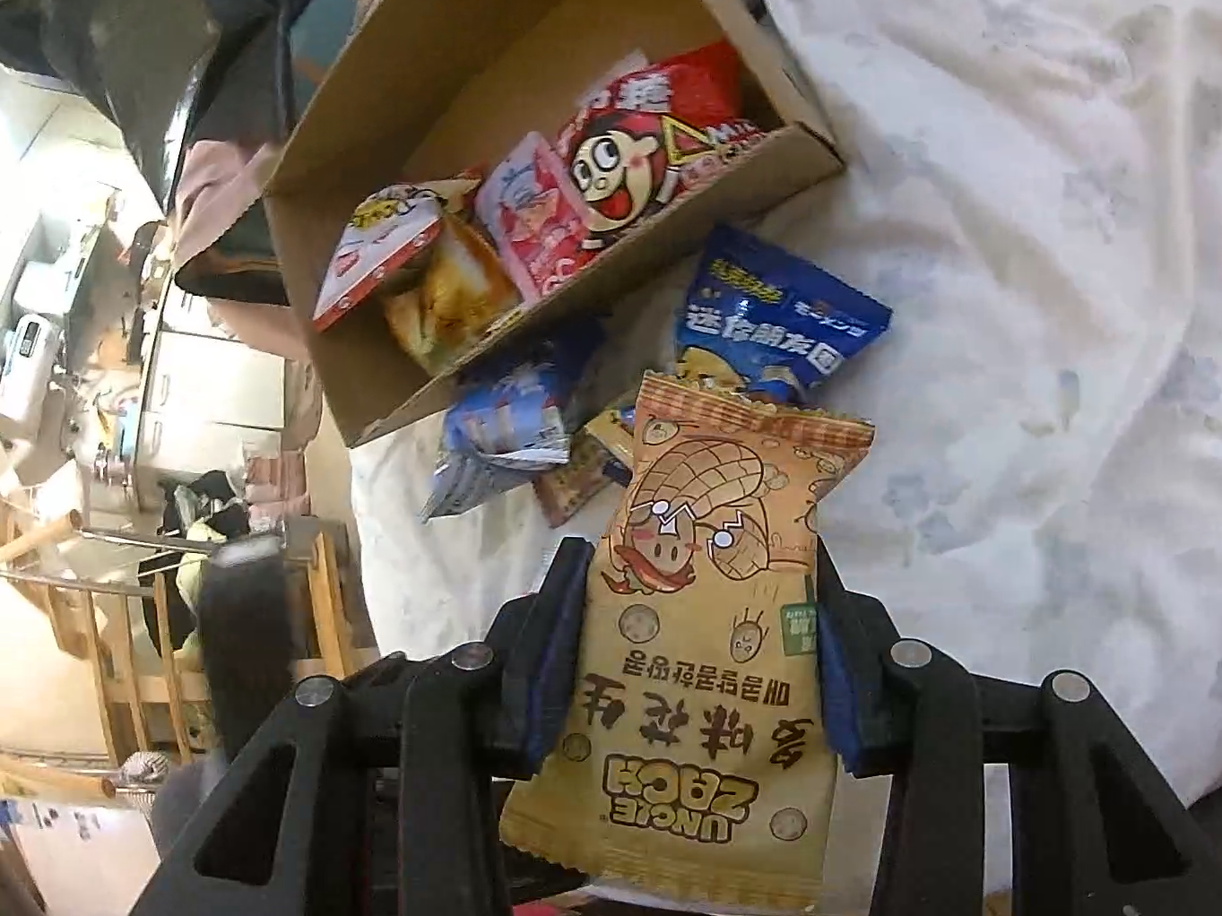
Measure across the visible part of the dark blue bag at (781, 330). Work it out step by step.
Actual size ≈ 6.3 cm
Edges: (686, 293), (850, 358)
Size in the image = √((850 - 686)² + (358 - 293)²) = 176 px
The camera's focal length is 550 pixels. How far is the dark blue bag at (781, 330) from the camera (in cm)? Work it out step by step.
Depth = focal length × actual size / size in the image = 550 × 6.3 / 176 = 19.7 cm
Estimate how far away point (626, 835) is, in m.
0.076
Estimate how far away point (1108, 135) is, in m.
0.136
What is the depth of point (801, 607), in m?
0.099
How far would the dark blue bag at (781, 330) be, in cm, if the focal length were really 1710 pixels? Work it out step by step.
Depth = focal length × actual size / size in the image = 1710 × 6.3 / 176 = 61.2 cm
